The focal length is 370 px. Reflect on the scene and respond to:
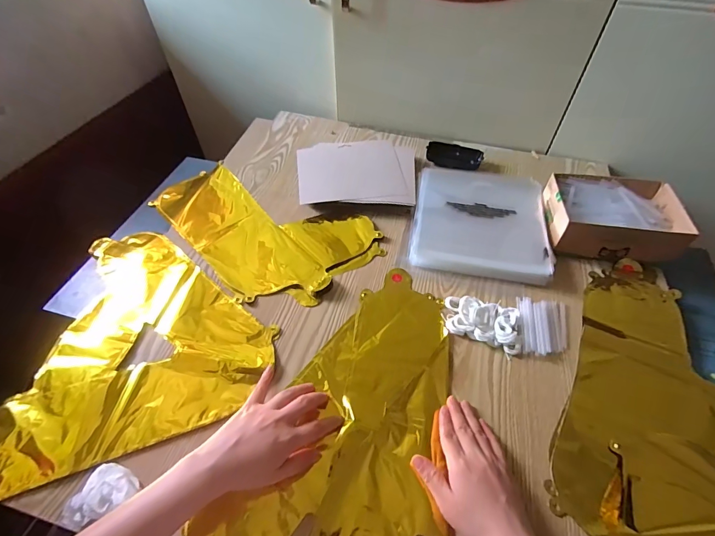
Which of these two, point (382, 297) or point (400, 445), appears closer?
point (400, 445)

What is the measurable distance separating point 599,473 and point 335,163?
0.617m

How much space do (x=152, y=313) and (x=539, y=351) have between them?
54.0cm

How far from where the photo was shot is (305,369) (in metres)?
0.480

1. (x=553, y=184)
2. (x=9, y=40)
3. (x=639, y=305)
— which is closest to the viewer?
(x=639, y=305)

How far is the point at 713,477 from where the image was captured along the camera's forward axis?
391mm

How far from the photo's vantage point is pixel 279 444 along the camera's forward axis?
37.6 cm

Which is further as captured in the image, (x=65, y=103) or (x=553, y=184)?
(x=65, y=103)

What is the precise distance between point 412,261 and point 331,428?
28.5 centimetres

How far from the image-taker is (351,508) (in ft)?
1.257

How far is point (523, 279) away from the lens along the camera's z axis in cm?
56.0

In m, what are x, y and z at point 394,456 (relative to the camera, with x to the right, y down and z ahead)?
(0.041, 0.211, 0.411)

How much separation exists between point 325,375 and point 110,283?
0.382 m

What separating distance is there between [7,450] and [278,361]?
31.8cm

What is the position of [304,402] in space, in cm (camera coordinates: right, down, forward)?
(-6.0, 15.2, 41.5)

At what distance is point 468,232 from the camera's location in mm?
608

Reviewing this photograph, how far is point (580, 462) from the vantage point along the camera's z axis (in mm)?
412

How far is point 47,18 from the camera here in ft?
2.658

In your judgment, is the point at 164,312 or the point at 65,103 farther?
the point at 65,103

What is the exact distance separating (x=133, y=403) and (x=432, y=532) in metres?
0.374

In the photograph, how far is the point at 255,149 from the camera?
0.791m

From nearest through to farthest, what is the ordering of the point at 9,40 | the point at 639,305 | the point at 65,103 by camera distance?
the point at 639,305
the point at 9,40
the point at 65,103

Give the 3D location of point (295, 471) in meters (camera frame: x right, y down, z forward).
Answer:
(-0.066, 0.219, 0.396)
